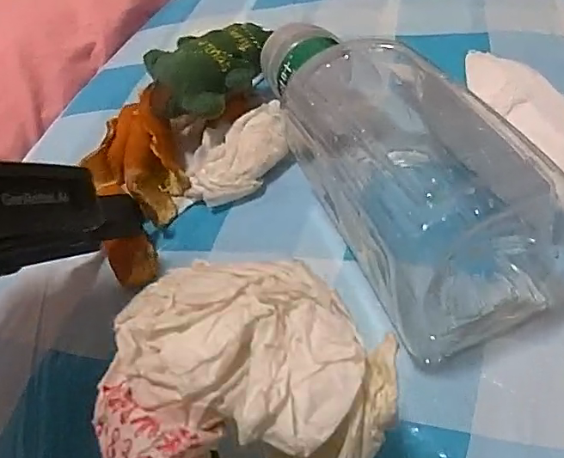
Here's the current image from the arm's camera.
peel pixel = (138, 152)
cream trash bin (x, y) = not in frame
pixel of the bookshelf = not found
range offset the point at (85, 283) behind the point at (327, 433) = 13.8 cm
